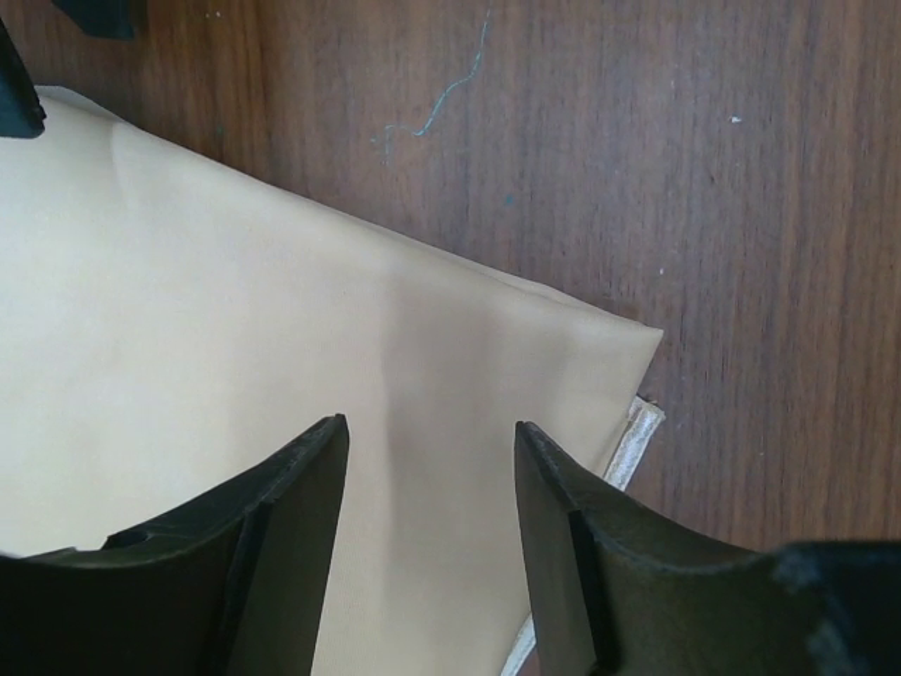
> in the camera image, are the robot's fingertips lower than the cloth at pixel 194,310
yes
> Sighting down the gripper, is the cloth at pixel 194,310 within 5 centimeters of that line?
no
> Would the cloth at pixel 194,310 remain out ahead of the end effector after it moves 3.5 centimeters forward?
yes
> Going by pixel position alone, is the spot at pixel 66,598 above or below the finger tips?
below
